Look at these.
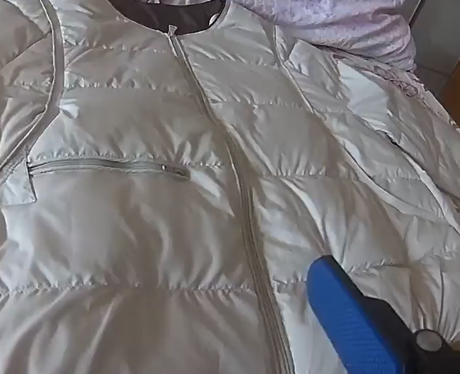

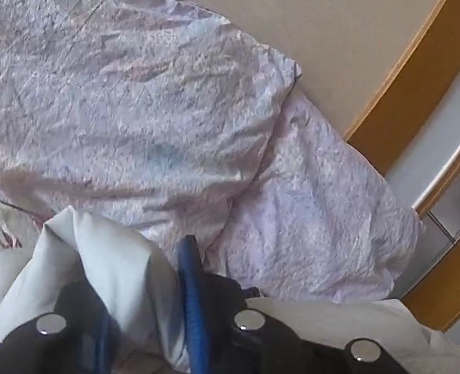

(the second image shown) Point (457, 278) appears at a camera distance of 62.4 inches.
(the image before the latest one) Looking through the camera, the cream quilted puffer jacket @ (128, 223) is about 9.1 inches away.
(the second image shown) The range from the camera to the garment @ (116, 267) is 3.7 inches.
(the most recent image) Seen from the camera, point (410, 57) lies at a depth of 27.0 inches.
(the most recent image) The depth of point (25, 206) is 15.9 inches.
